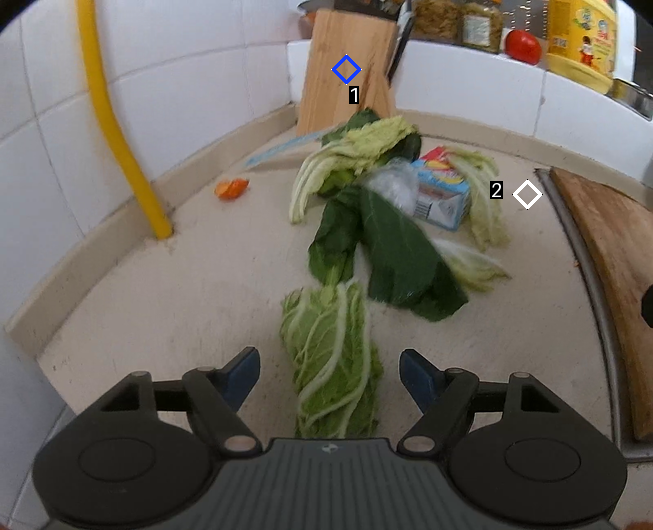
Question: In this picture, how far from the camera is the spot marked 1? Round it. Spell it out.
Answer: thirty-four centimetres

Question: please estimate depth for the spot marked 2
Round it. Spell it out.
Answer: thirty-one centimetres

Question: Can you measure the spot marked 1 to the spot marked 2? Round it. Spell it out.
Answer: twenty-nine centimetres

